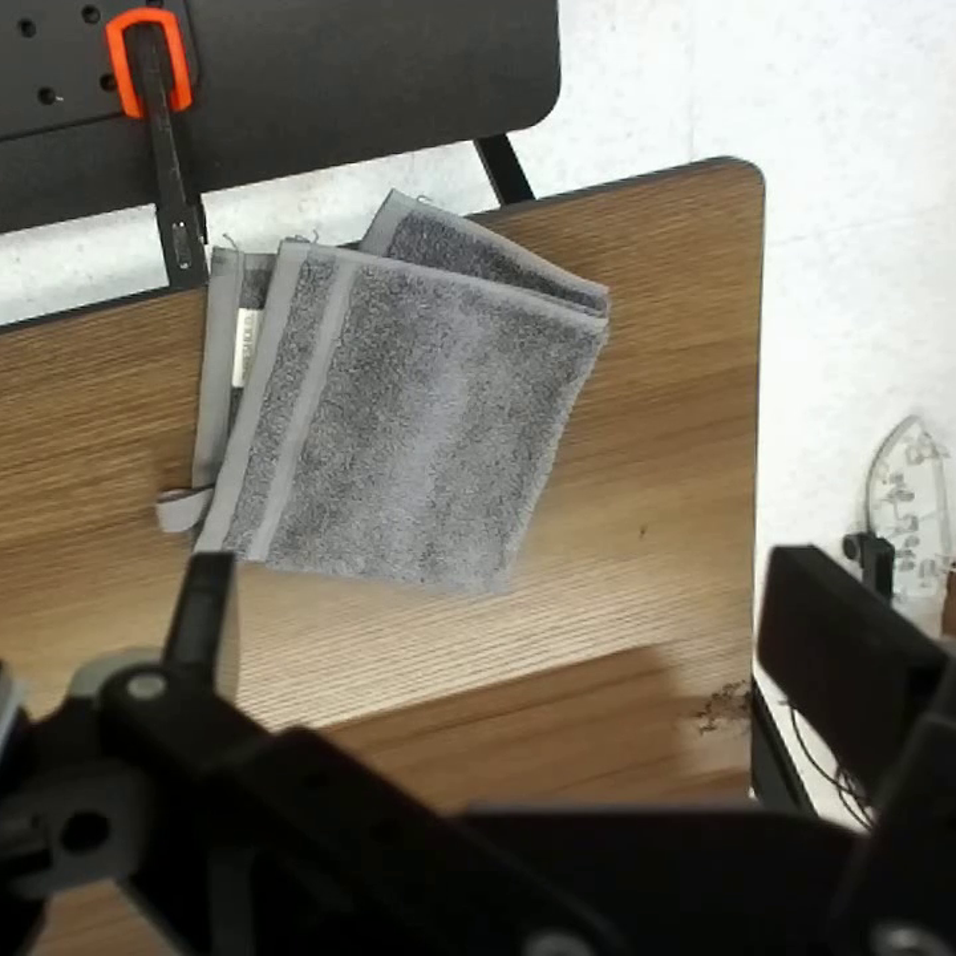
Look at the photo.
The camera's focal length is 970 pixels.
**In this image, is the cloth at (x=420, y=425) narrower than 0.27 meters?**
Yes.

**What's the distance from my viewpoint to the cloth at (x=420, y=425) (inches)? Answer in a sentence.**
Measured from the camera, the cloth at (x=420, y=425) is 18.2 inches away.

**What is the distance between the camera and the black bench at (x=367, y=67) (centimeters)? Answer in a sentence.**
The black bench at (x=367, y=67) is at a depth of 41.4 centimeters.

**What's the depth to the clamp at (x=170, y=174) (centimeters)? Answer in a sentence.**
Looking through the camera, the clamp at (x=170, y=174) is about 38.7 centimeters away.

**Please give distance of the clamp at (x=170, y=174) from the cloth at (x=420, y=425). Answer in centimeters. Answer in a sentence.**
The cloth at (x=420, y=425) lies at a distance from the clamp at (x=170, y=174) of about 16.1 centimeters.

